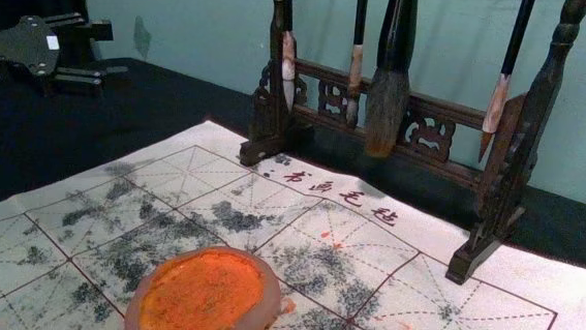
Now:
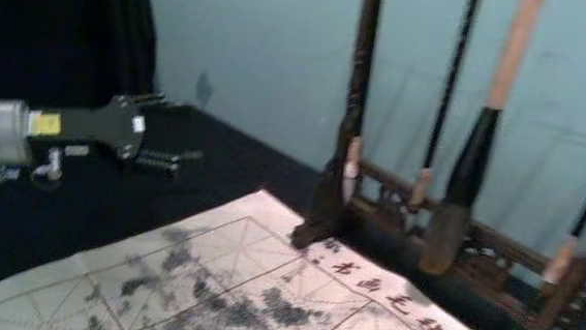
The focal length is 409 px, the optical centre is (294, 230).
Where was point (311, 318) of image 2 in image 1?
[263, 222]
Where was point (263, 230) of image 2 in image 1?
[210, 155]
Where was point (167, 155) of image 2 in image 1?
[88, 71]
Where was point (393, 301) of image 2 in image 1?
[345, 197]
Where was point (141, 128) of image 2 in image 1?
[56, 47]
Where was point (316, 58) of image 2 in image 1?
out of view
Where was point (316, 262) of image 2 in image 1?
[267, 175]
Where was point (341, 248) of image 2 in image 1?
[292, 161]
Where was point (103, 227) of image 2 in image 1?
[41, 170]
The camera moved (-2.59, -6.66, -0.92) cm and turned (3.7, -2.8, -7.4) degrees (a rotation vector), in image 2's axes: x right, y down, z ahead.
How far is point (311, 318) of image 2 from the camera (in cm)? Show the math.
Same point in image 1: (263, 222)
Lens distortion: small
With the camera's turn undone = (263, 222) rotated by (-3.7, 2.8, 7.4) degrees = (283, 246)
Parallax in y = 246 - 318 = -72 px
Pixels from centre = 246 - 230 = 16 px
Depth = (focal length * move down - pixels from centre * move ahead) / parallax = (409 * (-6.66) - 16 * (-0.92)) / (-72) = (-2723.94 - (-14.72)) / (-72) = -2709.22 / (-72) = 37.6 cm
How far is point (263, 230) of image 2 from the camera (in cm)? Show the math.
Same point in image 1: (210, 155)
Lens distortion: small
With the camera's turn undone = (210, 155) rotated by (-3.7, 2.8, 7.4) degrees = (240, 174)
Parallax in y = 174 - 230 = -56 px
Pixels from centre = 174 - 230 = -56 px
Depth = (focal length * move down - pixels from centre * move ahead) / parallax = (409 * (-6.66) - (-56) * (-0.92)) / (-56) = (-2723.94 - 51.52) / (-56) = -2775.46 / (-56) = 49.6 cm
